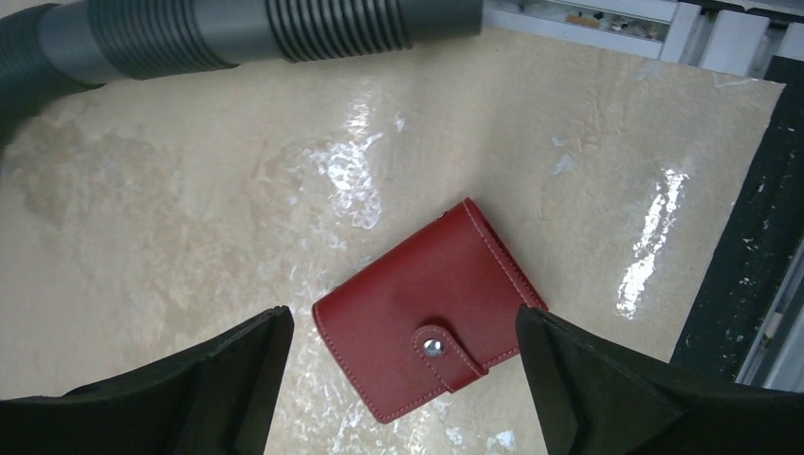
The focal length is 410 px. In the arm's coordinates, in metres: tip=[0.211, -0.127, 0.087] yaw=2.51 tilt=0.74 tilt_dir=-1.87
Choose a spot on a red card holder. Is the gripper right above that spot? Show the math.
Red card holder: at (414, 322)
Going straight down, the gripper lands at: (438, 299)
Gap right in the image ≈ -0.012 m
Gap up in the image ≈ -0.012 m
Image right, in the arm's axes = (cos(yaw), sin(yaw)) = (cos(2.51), sin(2.51)) = (-0.807, 0.590)
Image up, in the arm's axes = (-sin(yaw), cos(yaw)) = (-0.590, -0.807)
Move = gap right × image right + gap up × image up = -0.012 × (-0.807, 0.590) + (-0.012) × (-0.590, -0.807) = (0.017, 0.003) m
Target = tip + move = (0.211, -0.127) + (0.017, 0.003) = (0.228, -0.124) m
Distance to move = √(0.017² + 0.003²) = 0.017 m
Lined up (within 0.02 m)? 0.017 < 0.02, so yes
